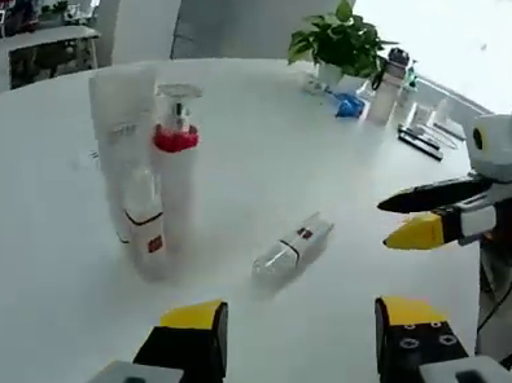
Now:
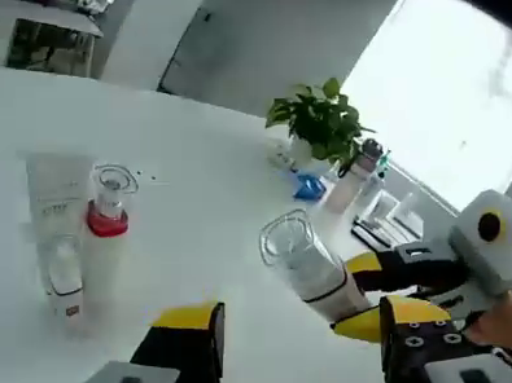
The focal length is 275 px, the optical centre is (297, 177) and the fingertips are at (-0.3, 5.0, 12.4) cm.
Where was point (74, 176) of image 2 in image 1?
[138, 93]
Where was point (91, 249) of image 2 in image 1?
[164, 172]
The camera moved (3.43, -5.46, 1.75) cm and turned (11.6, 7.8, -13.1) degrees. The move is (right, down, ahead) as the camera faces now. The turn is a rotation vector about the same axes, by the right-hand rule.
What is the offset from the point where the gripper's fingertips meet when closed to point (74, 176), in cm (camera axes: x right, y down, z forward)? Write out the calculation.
Match in image 1: (138, 93)
Lens distortion: too large to triangulate
Estimated depth: about 14.9 cm
Right of the camera: about -16.0 cm
Down from the camera: about -0.1 cm
From the fingertips = (right, down, depth) - fingertips = (-16.0, -0.1, 14.9) - (-0.3, 5.0, 12.4) = (-15.7, -5.1, 2.5) cm
Would the fingertips close on that exact spot? no
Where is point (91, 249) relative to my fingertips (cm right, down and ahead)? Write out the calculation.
Match in image 1: (164, 172)
Lens distortion: too large to triangulate
Estimated depth: about 18.0 cm
Right of the camera: about -17.6 cm
Down from the camera: about 6.1 cm
From the fingertips = (right, down, depth) - fingertips = (-17.6, 6.1, 18.0) - (-0.3, 5.0, 12.4) = (-17.3, 1.1, 5.6) cm
Would the fingertips close on that exact spot? no
